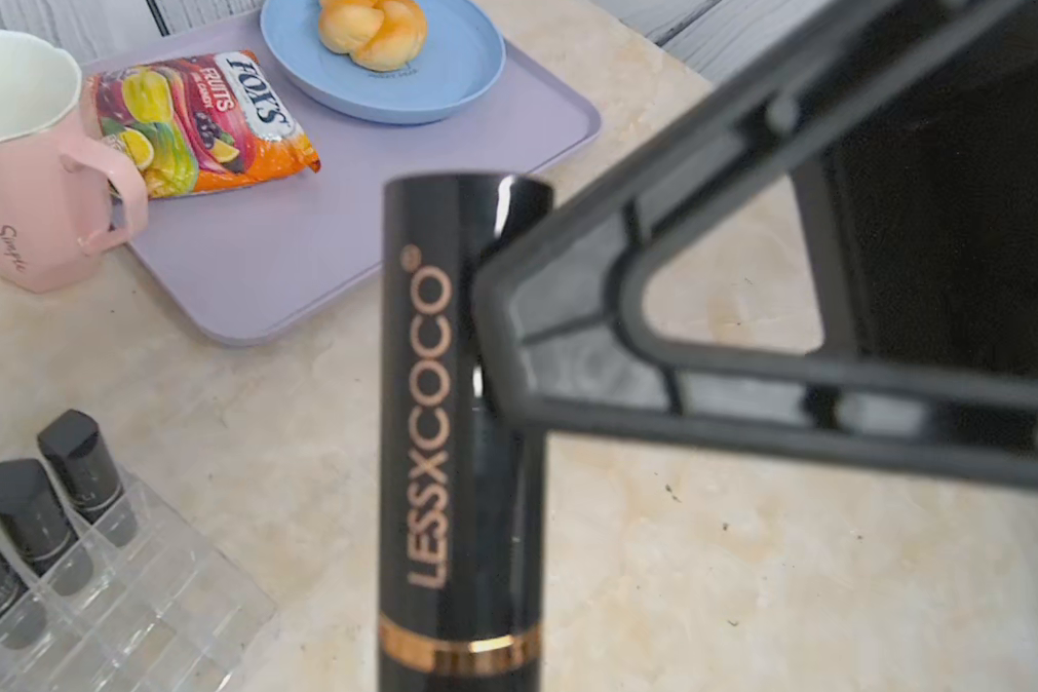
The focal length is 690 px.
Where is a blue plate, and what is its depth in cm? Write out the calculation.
Position in the image: (449, 83)
Endpoints: (263, 5), (496, 82)
Span in the image = √((496 − 263)² + (82 − 5)²) = 245 px
Physical span ≈ 19.2 cm
Distance from the camera = focal length × physical span ÷ span in the image = 690 × 19.2 ÷ 245 = 54.1 cm
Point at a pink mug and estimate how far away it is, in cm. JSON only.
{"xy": [0, 170], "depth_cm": 31.9}
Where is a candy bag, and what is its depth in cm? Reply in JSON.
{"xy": [202, 120], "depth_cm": 43.9}
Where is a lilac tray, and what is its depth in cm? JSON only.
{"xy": [331, 224], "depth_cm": 45.3}
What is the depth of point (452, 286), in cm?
7.3
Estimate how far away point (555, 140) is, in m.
0.554
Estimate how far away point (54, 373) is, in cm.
36.1
